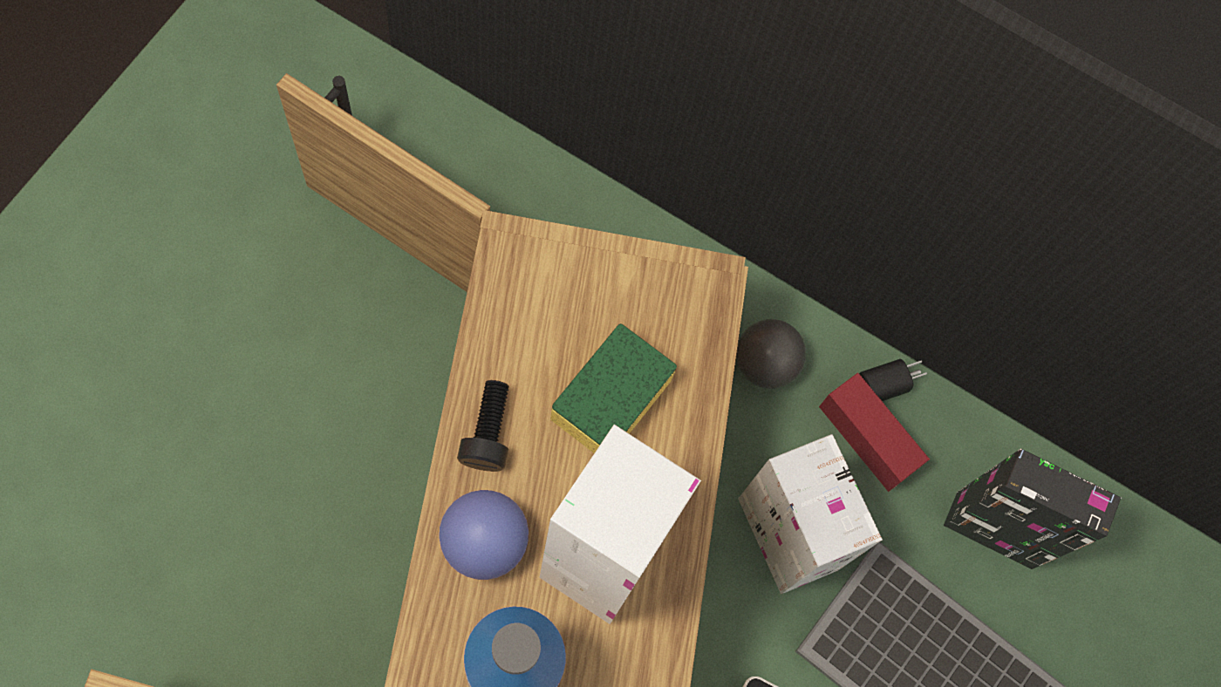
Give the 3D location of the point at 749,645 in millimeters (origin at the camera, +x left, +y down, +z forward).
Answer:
(-127, 276, 1264)

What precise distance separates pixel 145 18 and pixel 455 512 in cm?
173.6

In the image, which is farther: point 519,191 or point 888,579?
point 519,191

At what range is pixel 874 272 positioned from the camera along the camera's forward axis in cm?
180.0

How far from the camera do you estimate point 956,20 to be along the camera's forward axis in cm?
129.5

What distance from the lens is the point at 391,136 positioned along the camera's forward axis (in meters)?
1.398

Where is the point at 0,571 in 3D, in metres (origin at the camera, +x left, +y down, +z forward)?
(0.543, 0.203, 1.233)

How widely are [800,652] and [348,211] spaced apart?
602mm

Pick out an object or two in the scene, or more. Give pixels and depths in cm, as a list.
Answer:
- sponge (612, 388): 107.4 cm
- box (808, 514): 114.5 cm

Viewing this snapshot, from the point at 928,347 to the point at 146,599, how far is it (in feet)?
3.601

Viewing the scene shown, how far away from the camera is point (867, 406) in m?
1.298

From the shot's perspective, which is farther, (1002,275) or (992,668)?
(1002,275)

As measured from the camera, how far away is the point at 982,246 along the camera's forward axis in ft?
5.251

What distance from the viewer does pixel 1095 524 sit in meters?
1.148

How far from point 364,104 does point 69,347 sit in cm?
37.3

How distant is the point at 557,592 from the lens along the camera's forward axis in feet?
3.476

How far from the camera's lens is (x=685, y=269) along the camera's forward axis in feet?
3.781

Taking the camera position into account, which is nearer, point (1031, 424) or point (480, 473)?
point (480, 473)
